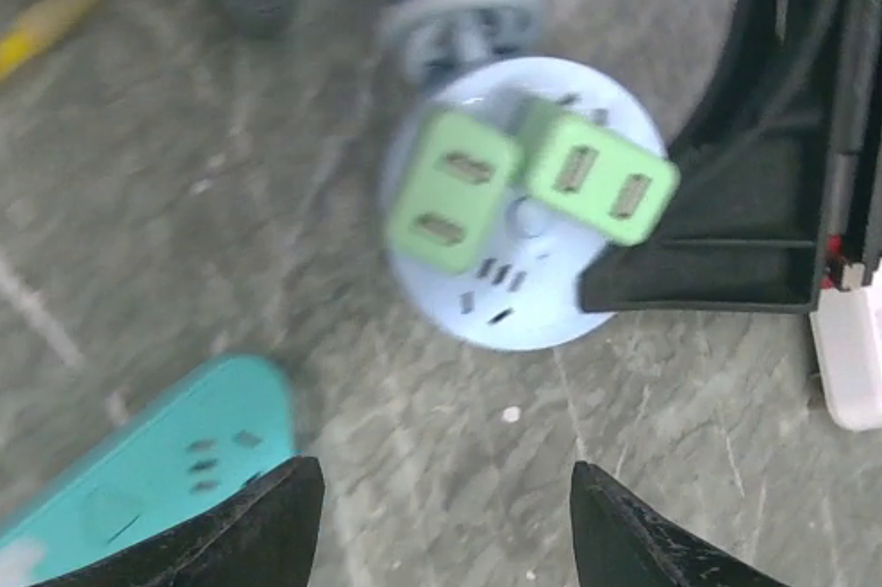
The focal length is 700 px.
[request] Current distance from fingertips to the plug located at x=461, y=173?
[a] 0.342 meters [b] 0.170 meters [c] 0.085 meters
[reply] c
